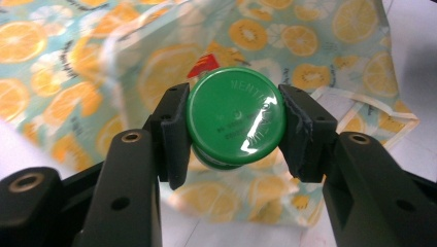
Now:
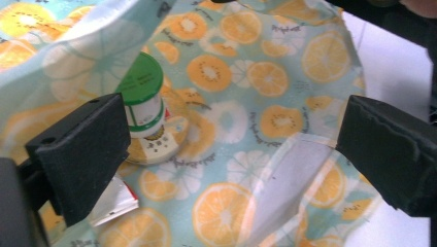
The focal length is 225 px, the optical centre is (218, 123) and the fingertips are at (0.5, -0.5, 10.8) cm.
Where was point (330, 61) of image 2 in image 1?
[359, 22]
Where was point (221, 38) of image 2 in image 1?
[257, 4]
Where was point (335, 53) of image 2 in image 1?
[364, 14]
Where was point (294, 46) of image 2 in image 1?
[325, 10]
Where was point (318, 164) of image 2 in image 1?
[342, 113]
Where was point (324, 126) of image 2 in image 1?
[349, 81]
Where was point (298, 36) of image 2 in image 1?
[330, 0]
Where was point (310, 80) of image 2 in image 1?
[339, 41]
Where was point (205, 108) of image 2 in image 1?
[245, 64]
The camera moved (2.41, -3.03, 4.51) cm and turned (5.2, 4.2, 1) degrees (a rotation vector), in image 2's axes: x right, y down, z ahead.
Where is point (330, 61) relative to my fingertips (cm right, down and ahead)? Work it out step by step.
In image 1: (359, 22)
Lens distortion: small
Corrected for the turn = (359, 22) rotated by (-5.2, -4.2, -1) degrees = (331, 47)
Disparity in y = 47 - 61 = -14 px
Pixels from centre = 47 - 123 = -76 px
Depth = (focal length · move down - pixels from centre · move ahead) / disparity = (225 · (-3.03) - (-76) · 4.51) / (-14) = (-681.75 - (-342.76)) / (-14) = -338.99 / (-14) = 24.2 cm
Right of the camera = (x - centre x) · depth / focal length = (330 - 218) · 24.2 / 225 = 12.0 cm
Down from the camera = (y - centre y) · depth / focal length = (61 - 123) · 24.2 / 225 = -6.7 cm
From the fingertips = (right, down, depth) - fingertips = (12.0, -6.7, 24.2) - (0.5, -0.5, 10.8) = (11.5, -6.2, 13.4) cm
Between the fingers? no
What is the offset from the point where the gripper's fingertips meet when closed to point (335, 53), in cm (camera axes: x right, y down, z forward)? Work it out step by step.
In image 1: (364, 14)
Lens distortion: small
Corrected for the turn = (364, 14) rotated by (-5.2, -4.2, -1) degrees = (335, 40)
Disparity in y = 40 - 53 = -13 px
Pixels from centre = 40 - 123 = -83 px
Depth = (focal length · move down - pixels from centre · move ahead) / disparity = (225 · (-3.03) - (-83) · 4.51) / (-13) = (-681.75 - (-374.33)) / (-13) = -307.42 / (-13) = 23.6 cm
Right of the camera ≈ 12.4 cm
Down from the camera ≈ -7.5 cm
From the fingertips = (right, down, depth) - fingertips = (12.4, -7.5, 23.6) - (0.5, -0.5, 10.8) = (11.9, -7.0, 12.8) cm
Between the fingers? no
